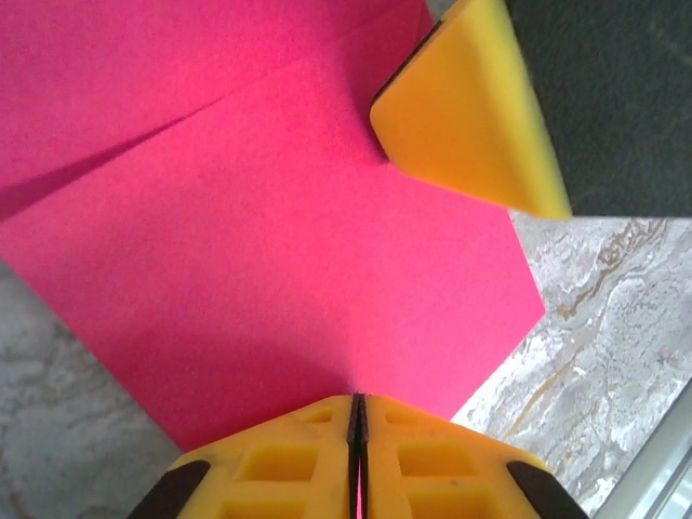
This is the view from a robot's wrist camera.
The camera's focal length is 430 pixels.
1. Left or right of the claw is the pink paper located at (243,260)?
Left
